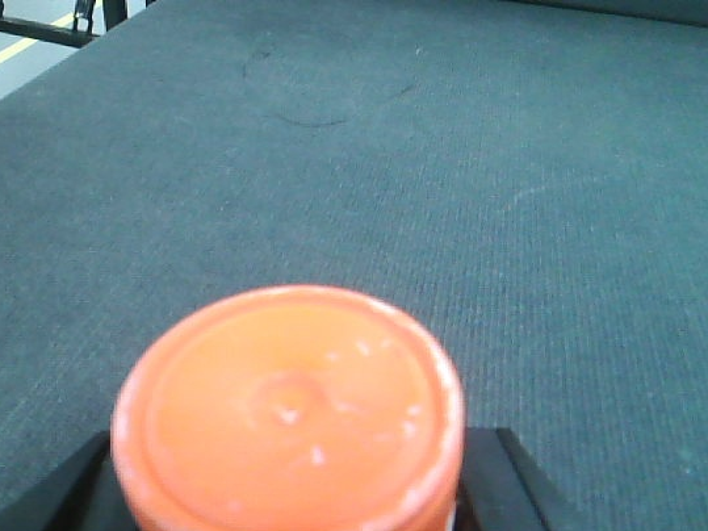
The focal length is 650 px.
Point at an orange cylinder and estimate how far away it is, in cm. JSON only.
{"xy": [288, 426], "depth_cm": 8.1}
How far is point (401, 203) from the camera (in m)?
0.264
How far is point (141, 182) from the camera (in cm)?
26.0
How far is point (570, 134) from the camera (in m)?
0.322
